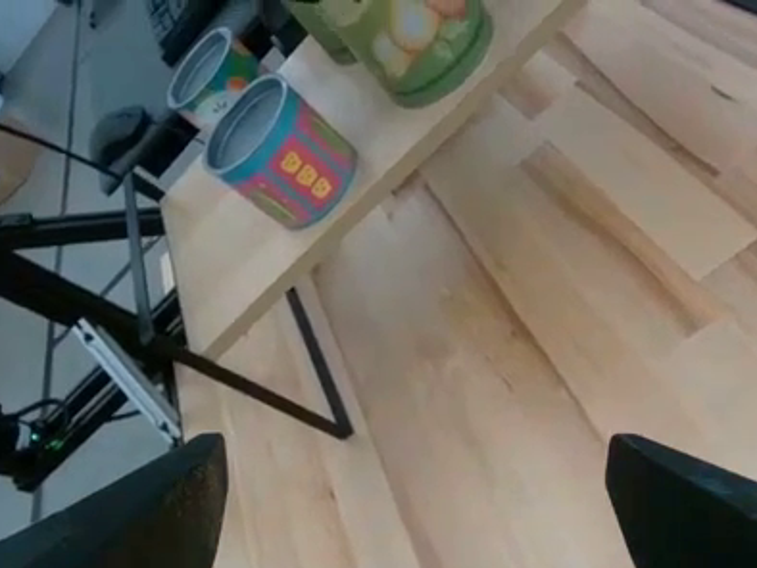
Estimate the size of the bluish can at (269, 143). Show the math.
Physical size ~ 7.9 cm
Endpoints: (229, 110), (338, 201)
Apparent size = sqrt((338 - 229)**2 + (201 - 110)**2) = 142 px
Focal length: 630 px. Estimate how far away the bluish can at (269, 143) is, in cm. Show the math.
Distance = focal length * physical size / apparent size = 630 * 7.9 / 142 = 35.0 cm
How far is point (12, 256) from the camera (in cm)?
55.6
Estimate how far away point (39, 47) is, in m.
5.198
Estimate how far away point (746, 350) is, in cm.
32.5
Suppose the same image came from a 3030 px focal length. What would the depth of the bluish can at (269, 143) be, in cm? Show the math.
Distance = focal length * physical size / apparent size = 3030 * 7.9 / 142 = 168.6 cm
